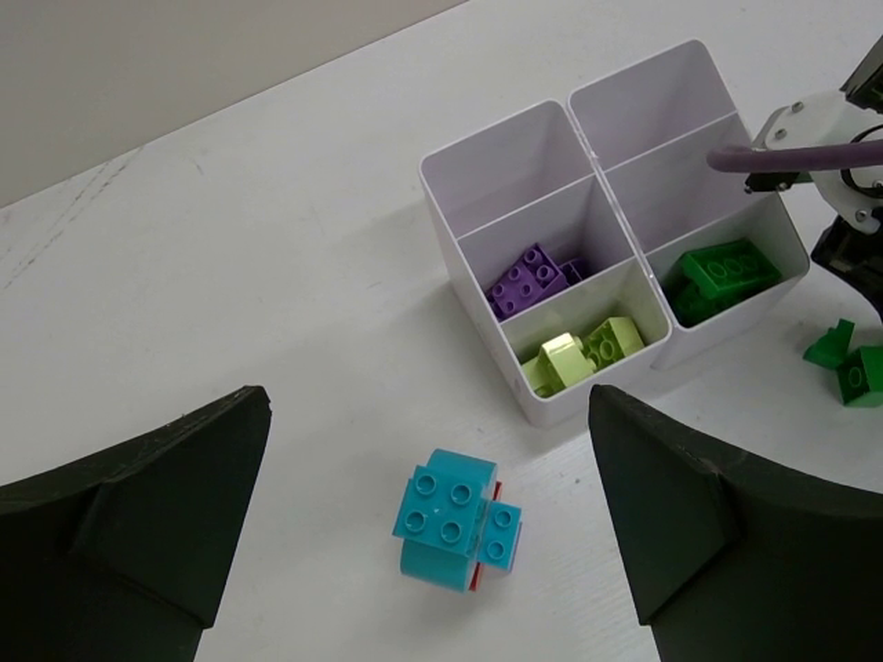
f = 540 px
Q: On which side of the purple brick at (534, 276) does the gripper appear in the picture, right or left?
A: Left
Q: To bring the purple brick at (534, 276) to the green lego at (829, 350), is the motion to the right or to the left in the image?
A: Right
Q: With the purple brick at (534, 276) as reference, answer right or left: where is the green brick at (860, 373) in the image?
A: Right
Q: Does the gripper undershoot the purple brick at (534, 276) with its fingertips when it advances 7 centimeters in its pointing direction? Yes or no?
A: Yes
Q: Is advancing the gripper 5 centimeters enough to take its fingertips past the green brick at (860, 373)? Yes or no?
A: No
